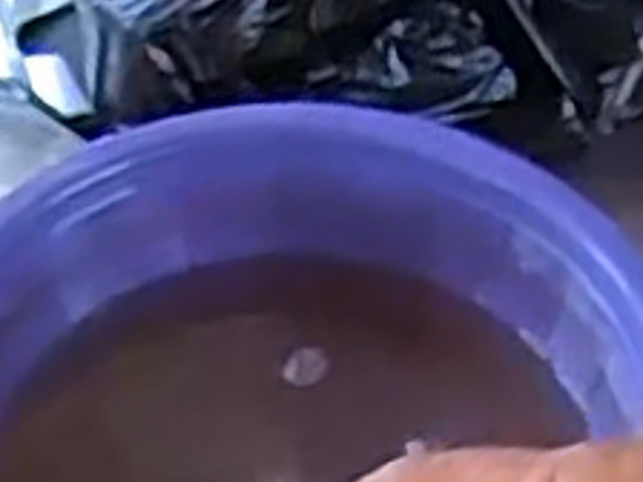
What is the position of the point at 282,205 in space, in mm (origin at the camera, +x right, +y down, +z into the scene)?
(-16, -15, 724)

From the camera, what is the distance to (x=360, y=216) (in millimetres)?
723

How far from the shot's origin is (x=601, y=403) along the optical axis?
0.68 metres

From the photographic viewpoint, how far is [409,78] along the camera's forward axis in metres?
0.80

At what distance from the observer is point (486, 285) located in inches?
28.25

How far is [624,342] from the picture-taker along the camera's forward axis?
0.66 metres

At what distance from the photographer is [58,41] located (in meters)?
0.91

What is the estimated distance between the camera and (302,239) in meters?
0.73

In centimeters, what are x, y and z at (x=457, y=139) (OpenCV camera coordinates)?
(5.5, -4.1, 70.5)

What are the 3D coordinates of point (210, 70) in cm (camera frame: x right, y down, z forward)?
(-4.8, -7.5, 76.8)

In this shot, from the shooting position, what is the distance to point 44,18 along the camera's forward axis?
0.92 m

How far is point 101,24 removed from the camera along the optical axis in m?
0.78
